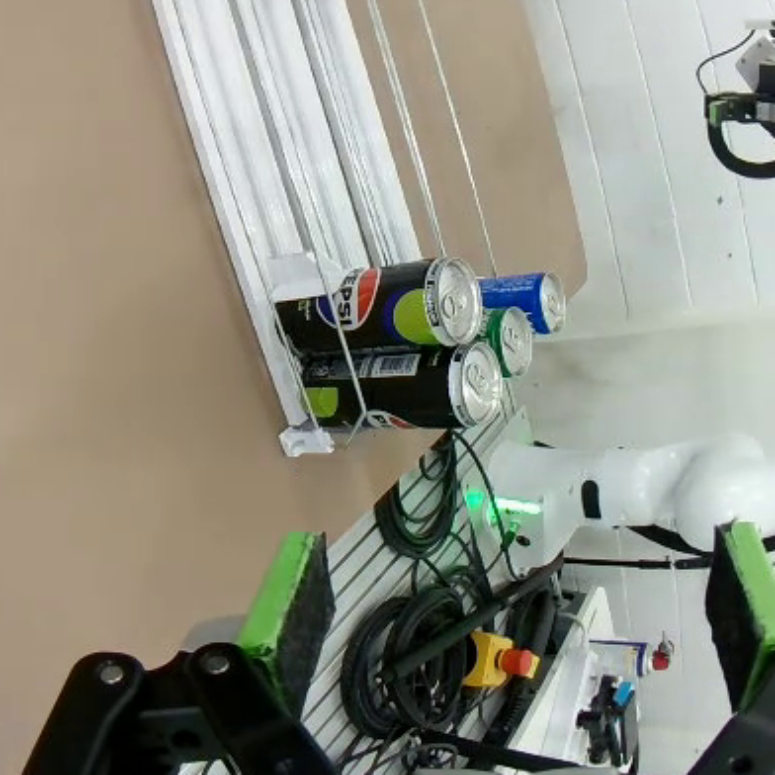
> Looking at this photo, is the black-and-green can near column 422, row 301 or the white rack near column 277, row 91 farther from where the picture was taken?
the white rack
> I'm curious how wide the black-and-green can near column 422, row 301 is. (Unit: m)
around 0.049 metres
